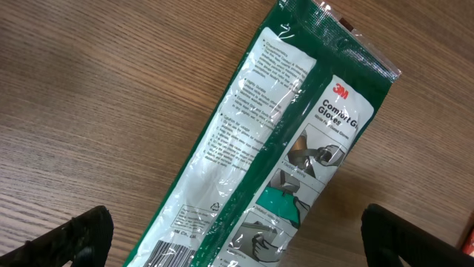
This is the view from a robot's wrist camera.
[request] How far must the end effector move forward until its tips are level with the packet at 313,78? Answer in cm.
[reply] 13.0 centimetres
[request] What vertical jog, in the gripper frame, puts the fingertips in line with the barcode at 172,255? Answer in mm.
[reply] 112 millimetres down
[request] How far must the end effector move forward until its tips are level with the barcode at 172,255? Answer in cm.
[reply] 6.8 centimetres
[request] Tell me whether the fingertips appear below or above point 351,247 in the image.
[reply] above
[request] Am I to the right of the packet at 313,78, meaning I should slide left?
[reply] no
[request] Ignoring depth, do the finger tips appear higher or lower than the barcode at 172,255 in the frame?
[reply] higher
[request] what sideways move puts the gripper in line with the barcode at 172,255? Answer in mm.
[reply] 56 millimetres to the left
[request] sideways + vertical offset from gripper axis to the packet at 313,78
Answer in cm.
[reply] 6.4 centimetres to the right, then 2.5 centimetres up
